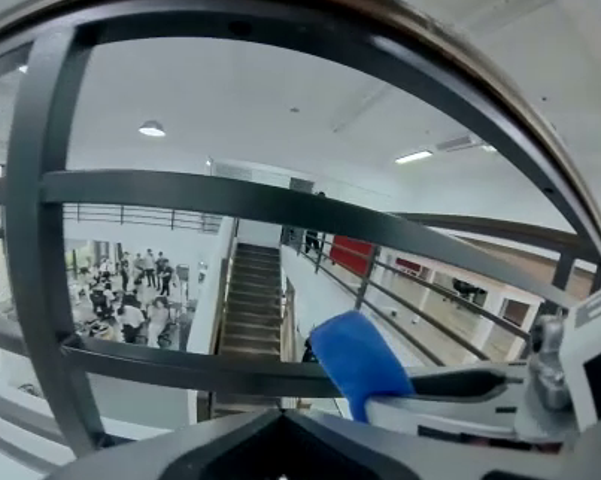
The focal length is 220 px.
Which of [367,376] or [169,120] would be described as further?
[169,120]

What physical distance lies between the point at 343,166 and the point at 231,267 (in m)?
4.121

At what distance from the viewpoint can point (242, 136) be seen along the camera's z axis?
18.838 feet

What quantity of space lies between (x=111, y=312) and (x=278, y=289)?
4.816m

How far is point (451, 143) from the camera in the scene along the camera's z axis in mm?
3773

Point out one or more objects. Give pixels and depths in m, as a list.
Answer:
- blue cloth (360,357): 0.160 m
- staircase (245,310): 4.484 m

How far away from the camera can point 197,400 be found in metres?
2.095

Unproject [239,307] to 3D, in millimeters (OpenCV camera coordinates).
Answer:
(-1301, 1417, 4498)

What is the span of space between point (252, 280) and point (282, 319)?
121.0cm

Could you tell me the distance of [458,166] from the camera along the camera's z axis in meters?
5.292

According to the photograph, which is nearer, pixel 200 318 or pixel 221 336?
pixel 200 318

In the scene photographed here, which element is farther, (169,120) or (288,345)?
(169,120)

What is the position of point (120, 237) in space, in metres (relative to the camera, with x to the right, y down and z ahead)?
(-4.965, -0.307, 5.239)

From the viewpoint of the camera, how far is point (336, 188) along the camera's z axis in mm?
6531

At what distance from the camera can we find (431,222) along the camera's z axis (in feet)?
4.460

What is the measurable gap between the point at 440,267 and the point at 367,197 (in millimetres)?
5551

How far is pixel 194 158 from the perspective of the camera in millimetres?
5715

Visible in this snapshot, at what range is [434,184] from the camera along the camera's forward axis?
6.090m
